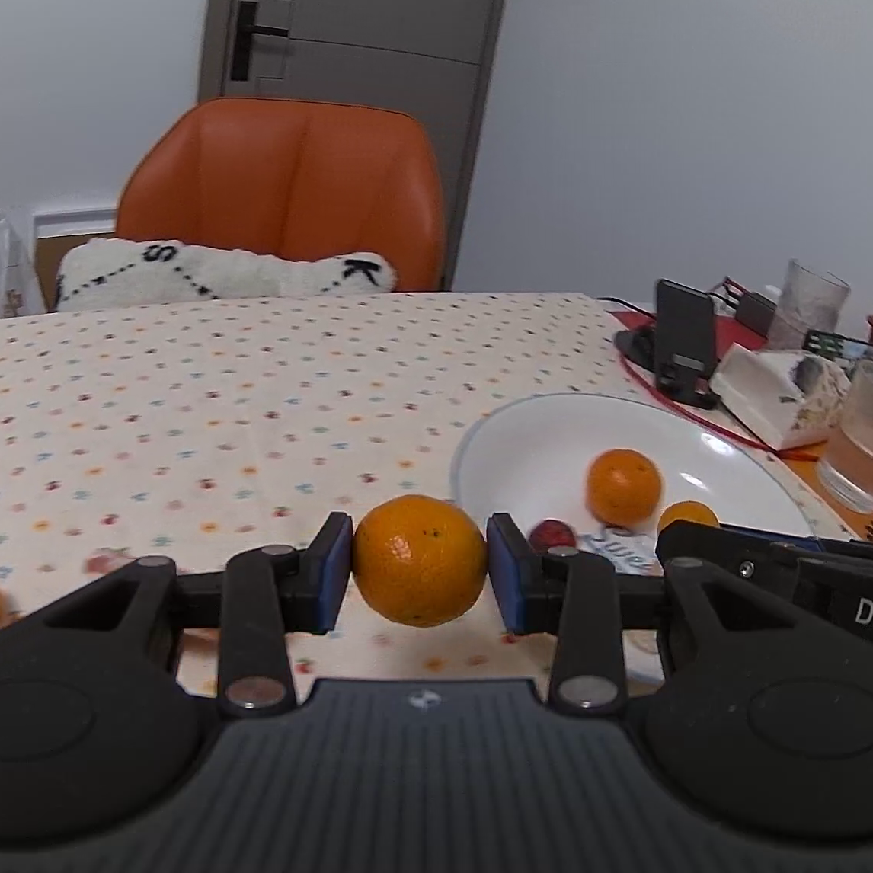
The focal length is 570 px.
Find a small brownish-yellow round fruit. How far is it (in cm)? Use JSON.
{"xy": [417, 551], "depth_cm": 13.6}
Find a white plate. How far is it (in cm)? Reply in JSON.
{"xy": [523, 462], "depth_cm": 30.8}
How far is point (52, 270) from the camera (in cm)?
133.9
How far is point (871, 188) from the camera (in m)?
0.637
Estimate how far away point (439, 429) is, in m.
0.358
